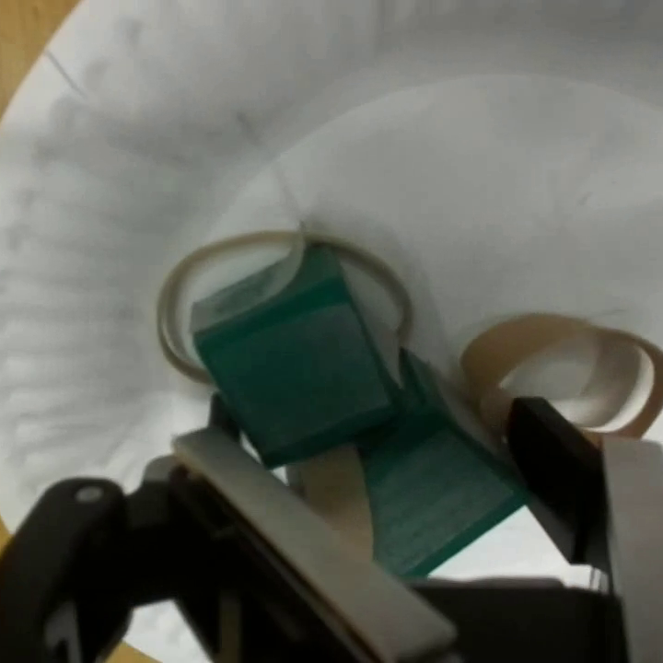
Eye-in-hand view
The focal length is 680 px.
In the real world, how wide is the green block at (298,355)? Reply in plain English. The breadth of the green block at (298,355) is about 3.4 centimeters.
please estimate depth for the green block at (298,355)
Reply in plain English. The green block at (298,355) sits 13.6 centimeters from the camera.
